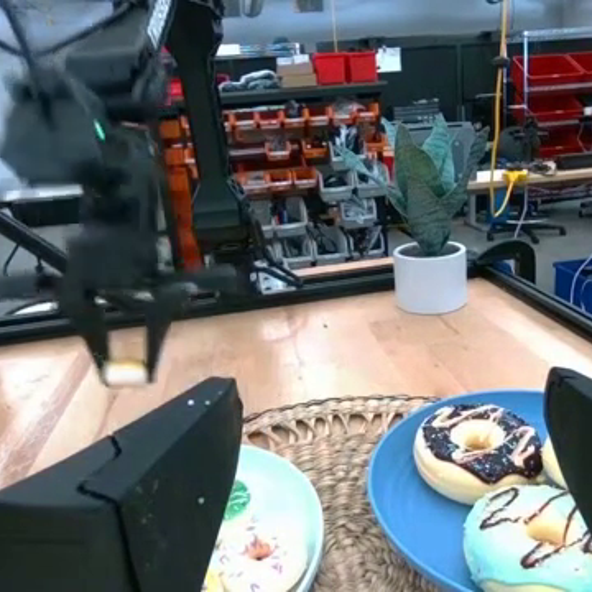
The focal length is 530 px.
Q1. Estimate the sideways and vertical offset of the teal donut at (512, 561) from the gripper's line of sight. Report lengths in metres. Use a full sentence.
A1. In the plane normal to the approach direction, the tool must move to align with the teal donut at (512, 561) by 0.066 m to the right and 0.143 m down.

Q2. How far to go forward till I'm level with the teal donut at (512, 561), in metres? Use a full sentence.
A2. Depth-wise, along the approach, the teal donut at (512, 561) lies in front of the fingers by 0.091 m.

